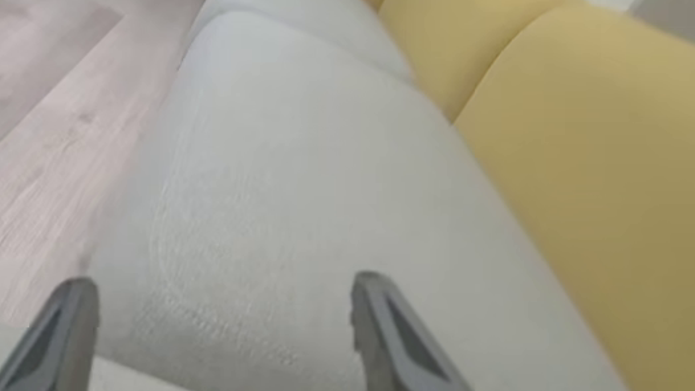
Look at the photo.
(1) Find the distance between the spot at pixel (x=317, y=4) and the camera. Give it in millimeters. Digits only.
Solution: 1825
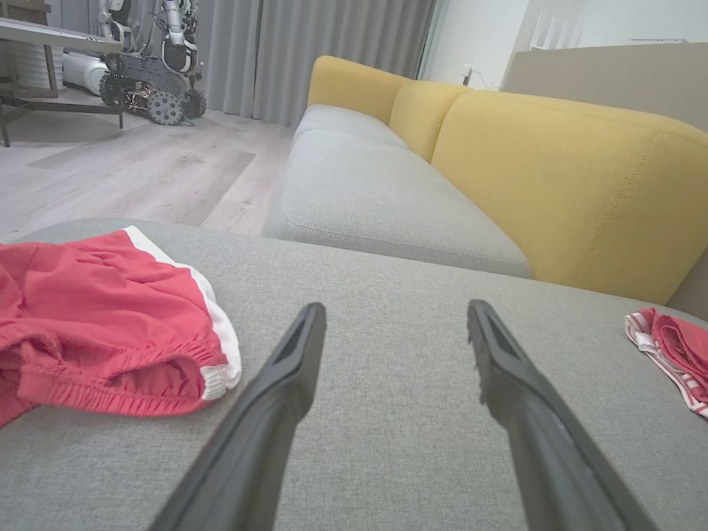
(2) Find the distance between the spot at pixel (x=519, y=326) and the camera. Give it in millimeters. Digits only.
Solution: 392
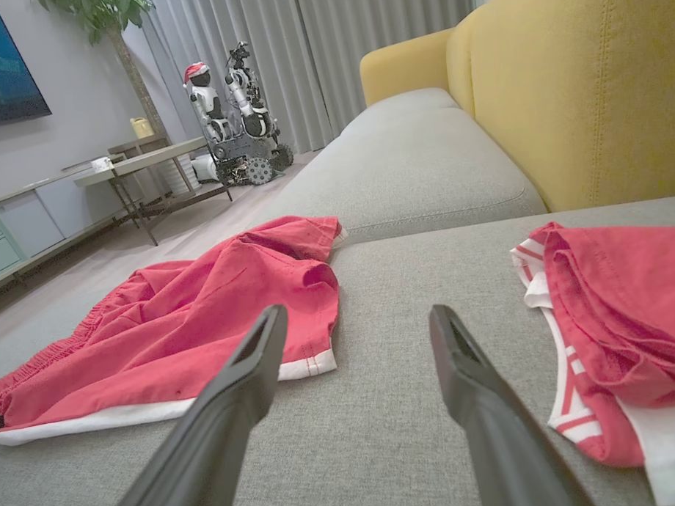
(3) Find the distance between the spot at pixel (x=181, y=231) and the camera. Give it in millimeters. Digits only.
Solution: 2280
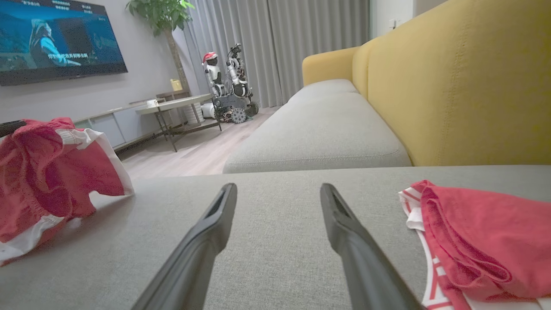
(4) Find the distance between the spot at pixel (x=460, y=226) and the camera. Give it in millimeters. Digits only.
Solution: 190
